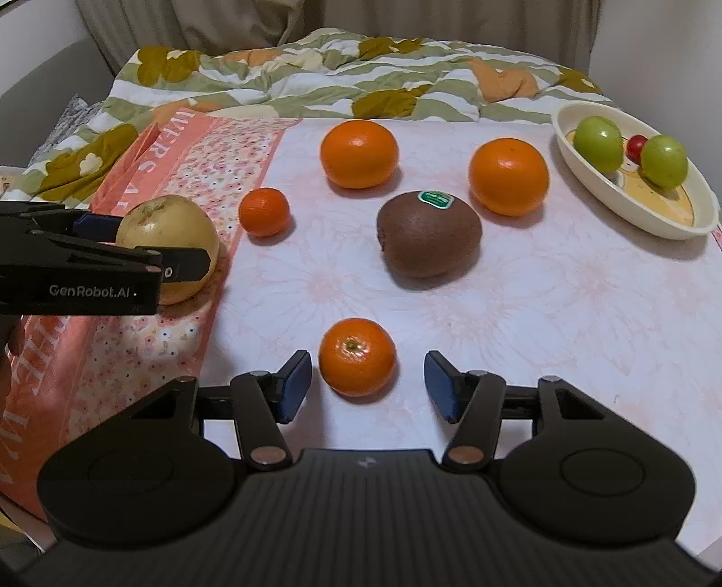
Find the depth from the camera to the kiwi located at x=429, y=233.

About 17.7 centimetres.

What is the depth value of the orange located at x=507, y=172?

About 19.8 centimetres.

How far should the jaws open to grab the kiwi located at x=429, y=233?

About 6.0 centimetres.

